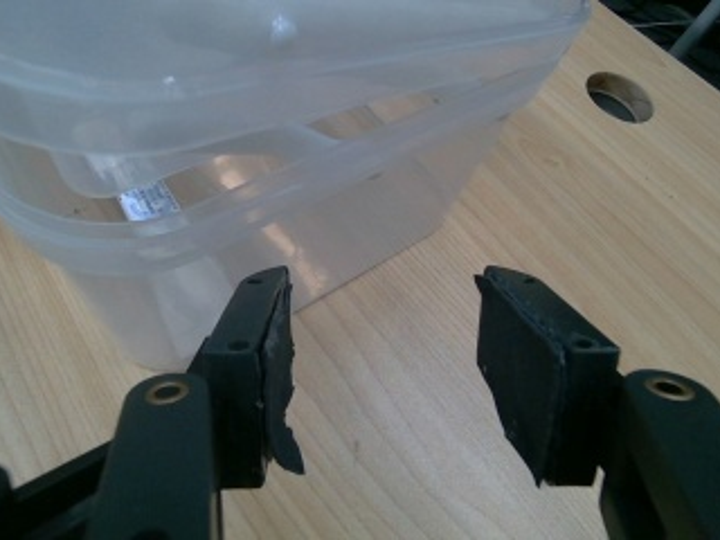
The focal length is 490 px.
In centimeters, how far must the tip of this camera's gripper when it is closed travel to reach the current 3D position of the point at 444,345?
11.3

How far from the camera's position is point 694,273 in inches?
10.65

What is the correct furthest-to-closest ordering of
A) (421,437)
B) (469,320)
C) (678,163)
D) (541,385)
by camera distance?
(678,163), (469,320), (421,437), (541,385)

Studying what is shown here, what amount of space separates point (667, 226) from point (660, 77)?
0.473ft

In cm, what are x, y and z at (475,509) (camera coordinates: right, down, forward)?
(4.4, 9.1, 18.7)

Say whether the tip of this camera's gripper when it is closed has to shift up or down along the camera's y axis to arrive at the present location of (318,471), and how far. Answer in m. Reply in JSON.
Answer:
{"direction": "down", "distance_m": 0.069}

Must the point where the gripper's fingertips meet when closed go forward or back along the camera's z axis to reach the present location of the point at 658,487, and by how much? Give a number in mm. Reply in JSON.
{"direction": "back", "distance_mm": 55}

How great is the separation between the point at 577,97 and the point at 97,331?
0.32 m

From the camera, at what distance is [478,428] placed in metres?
0.20

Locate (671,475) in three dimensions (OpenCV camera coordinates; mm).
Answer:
(35, 23, 55)

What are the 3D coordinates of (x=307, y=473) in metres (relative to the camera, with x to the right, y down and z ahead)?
(-0.020, 0.076, 0.181)

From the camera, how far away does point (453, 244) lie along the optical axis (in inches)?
9.73

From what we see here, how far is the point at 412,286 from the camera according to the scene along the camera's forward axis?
9.05 inches

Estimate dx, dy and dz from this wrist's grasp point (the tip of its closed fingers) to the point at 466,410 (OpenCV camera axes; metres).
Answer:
(0.039, 0.052, 0.093)

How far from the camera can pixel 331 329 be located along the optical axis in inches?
8.31

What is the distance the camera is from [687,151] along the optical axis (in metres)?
0.32

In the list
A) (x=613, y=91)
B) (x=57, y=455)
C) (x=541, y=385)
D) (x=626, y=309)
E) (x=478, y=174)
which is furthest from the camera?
(x=613, y=91)

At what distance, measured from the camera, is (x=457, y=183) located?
0.22 metres

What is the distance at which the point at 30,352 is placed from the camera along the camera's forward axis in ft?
0.60

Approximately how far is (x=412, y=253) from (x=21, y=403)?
0.17m

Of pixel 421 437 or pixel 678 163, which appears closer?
pixel 421 437

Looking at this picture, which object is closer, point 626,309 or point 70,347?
point 70,347

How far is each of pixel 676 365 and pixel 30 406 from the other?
0.28 metres

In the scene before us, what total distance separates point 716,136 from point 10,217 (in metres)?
0.40

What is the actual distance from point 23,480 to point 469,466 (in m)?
0.16

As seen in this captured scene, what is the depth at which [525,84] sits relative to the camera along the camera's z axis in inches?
6.95

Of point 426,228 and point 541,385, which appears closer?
point 541,385
